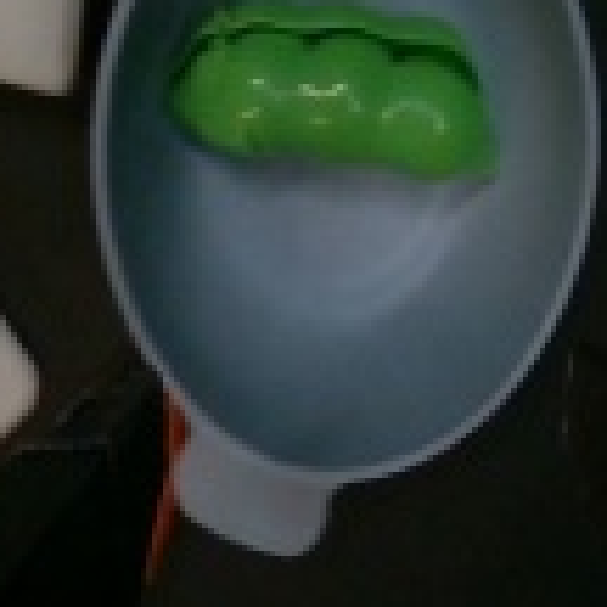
lens-to-pea at 334,92 distance (metres) = 0.228
depth to the grey-blue bowl at 503,317 (metres) = 0.248
estimated 3D distance, the pea at 334,92 to the grey-blue bowl at 503,317 (metres) = 0.068
estimated 3D distance, point 379,379 to point 407,351 (metres) = 0.011
point 306,424 / point 508,429 distance (metres) = 0.078
depth of point 379,379 (metres) = 0.259
lens-to-point 407,351 distance (metres) = 0.261
